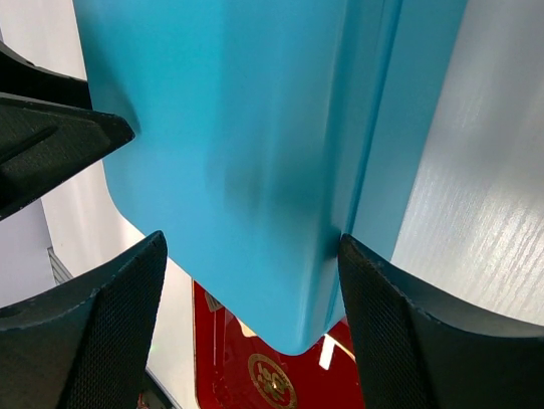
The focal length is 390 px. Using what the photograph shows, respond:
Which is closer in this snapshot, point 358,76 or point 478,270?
point 358,76

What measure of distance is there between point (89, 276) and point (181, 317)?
1.123 ft

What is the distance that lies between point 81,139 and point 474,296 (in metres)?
0.201

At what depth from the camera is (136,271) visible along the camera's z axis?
108mm

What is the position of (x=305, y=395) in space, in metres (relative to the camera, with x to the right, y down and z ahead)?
(0.025, 0.145, 0.302)

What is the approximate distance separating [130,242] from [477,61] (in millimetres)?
394

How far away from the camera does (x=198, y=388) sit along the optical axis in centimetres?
40.4

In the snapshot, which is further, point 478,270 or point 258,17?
point 478,270

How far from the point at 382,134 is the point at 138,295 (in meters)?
0.093

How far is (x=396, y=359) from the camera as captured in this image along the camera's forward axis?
0.281 ft

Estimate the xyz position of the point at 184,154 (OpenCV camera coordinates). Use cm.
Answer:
(-4.0, -2.3, 17.6)

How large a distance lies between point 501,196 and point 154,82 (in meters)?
0.154

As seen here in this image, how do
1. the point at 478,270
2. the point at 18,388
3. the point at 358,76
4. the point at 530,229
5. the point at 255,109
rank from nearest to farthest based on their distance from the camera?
the point at 18,388 → the point at 358,76 → the point at 255,109 → the point at 530,229 → the point at 478,270

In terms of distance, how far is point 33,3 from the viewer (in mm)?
412

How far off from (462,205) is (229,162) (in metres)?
0.101

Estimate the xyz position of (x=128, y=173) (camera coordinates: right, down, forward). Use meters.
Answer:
(-0.084, -0.018, 0.227)

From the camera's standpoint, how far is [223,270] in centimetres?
18.7

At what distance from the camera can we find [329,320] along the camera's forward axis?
0.540 ft

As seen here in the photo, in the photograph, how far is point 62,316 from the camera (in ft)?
0.229

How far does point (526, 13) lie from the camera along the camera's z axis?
13.3cm

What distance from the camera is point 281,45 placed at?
115 mm

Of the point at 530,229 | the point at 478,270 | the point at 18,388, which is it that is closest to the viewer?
the point at 18,388

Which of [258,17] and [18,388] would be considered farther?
[258,17]
